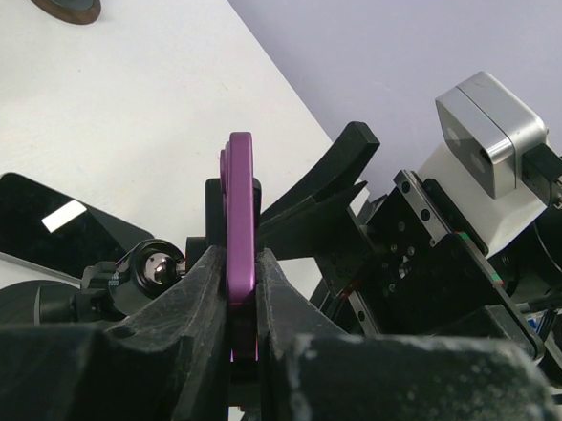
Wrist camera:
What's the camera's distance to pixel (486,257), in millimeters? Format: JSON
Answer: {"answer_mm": 197}
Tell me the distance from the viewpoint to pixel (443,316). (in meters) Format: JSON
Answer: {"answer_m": 0.20}
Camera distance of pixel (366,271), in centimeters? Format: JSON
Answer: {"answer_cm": 25}
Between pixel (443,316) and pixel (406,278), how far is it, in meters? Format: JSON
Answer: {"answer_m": 0.03}
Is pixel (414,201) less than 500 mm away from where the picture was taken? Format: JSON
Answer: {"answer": true}
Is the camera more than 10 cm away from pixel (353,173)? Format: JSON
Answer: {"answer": true}
